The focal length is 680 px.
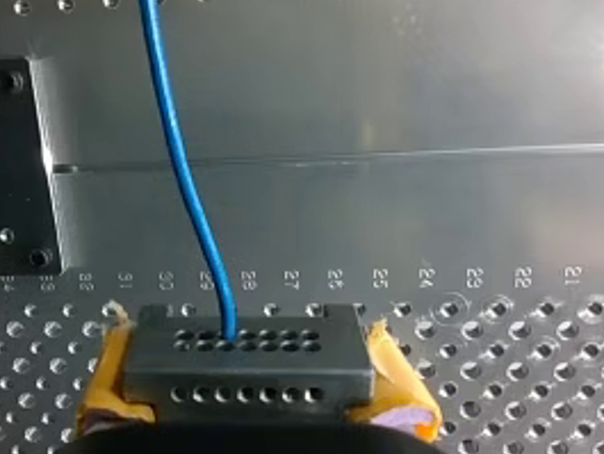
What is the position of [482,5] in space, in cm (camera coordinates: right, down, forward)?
(6.9, -8.6, 28.0)

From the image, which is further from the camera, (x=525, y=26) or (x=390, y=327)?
(x=390, y=327)

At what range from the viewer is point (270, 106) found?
0.29m

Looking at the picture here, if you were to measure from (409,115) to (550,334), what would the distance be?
0.382ft

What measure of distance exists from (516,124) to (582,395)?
5.05 inches

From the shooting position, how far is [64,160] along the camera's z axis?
0.31 metres

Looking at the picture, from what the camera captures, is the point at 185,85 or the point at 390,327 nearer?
the point at 185,85

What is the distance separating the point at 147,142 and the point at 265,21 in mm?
73

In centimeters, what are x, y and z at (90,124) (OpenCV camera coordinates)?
(-9.5, -4.6, 30.1)

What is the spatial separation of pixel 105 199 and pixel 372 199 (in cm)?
12.1

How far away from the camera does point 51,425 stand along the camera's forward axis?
345 millimetres

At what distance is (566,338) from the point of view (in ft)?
1.03

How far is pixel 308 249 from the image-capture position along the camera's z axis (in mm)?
311

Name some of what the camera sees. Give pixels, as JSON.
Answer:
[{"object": "thin blue cable", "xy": [188, 190]}]

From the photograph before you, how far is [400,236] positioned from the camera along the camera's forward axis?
0.31 metres

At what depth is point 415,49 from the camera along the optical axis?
285 millimetres

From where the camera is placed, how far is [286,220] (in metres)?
0.31

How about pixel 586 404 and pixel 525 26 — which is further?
pixel 586 404
